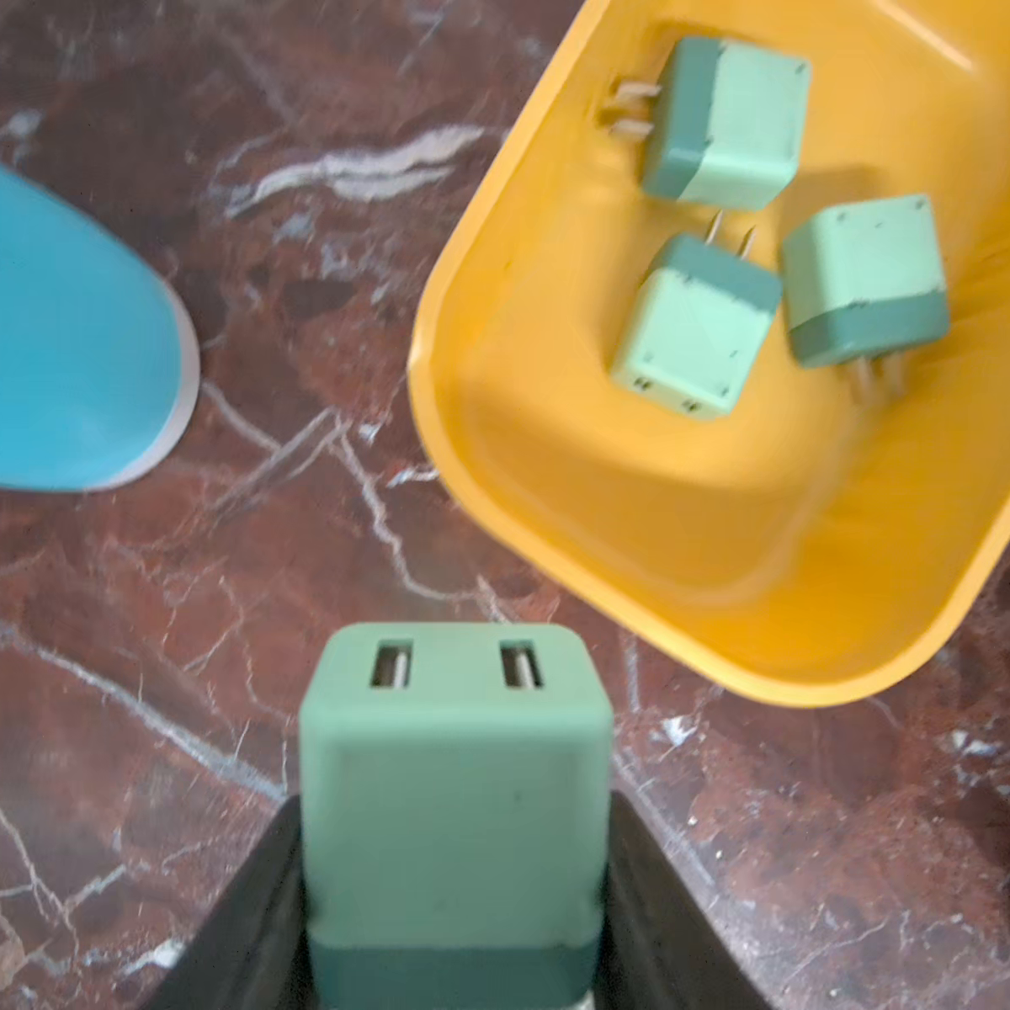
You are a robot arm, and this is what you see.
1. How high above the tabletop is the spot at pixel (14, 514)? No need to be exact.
approx. 0 centimetres
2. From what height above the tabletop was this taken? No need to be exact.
approx. 21 centimetres
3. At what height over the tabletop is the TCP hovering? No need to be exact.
approx. 12 centimetres
